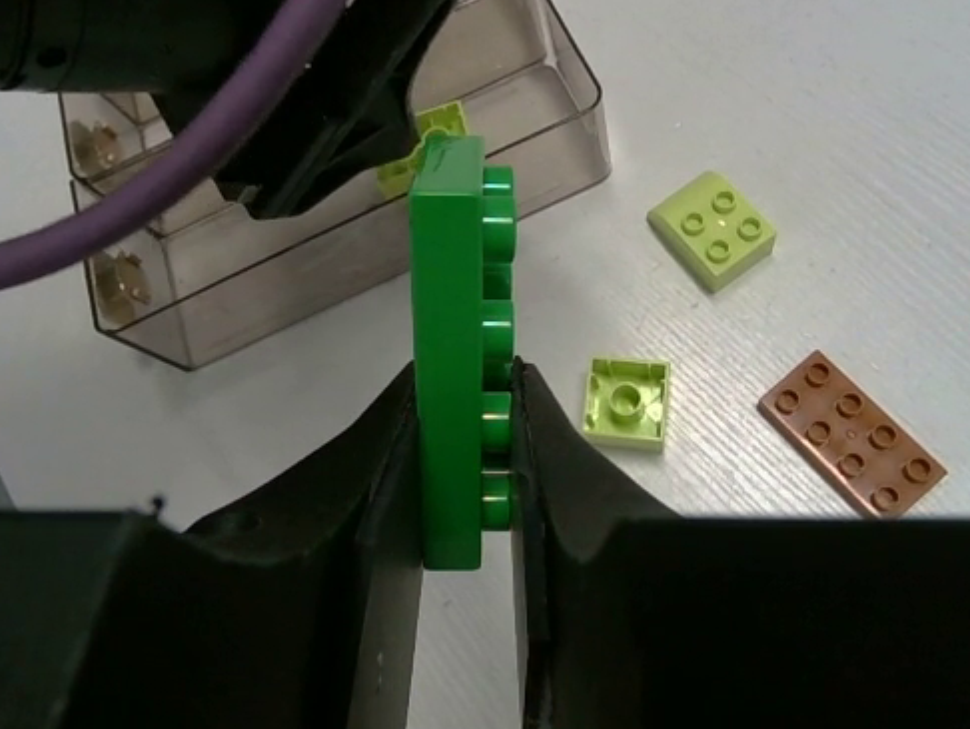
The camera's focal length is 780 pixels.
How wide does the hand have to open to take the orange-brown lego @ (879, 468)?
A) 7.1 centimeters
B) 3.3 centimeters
B)
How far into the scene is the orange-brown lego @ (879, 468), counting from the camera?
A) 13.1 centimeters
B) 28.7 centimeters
B)
